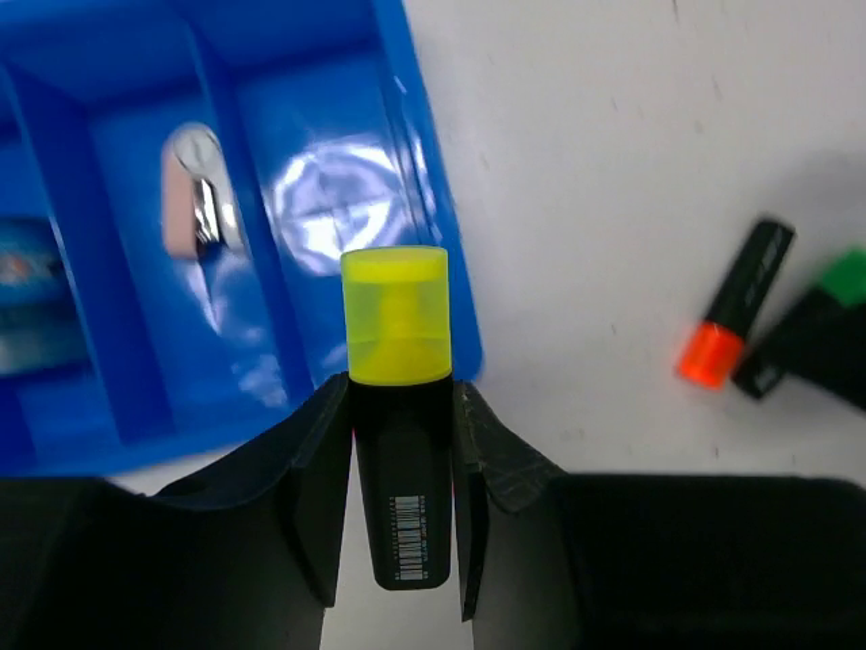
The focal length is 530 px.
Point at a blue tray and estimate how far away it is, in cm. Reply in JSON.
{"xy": [211, 348], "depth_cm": 30.2}
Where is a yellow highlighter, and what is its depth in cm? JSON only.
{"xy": [395, 287], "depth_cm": 11.7}
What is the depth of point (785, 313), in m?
0.315
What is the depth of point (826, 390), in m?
0.226
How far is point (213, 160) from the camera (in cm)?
26.7
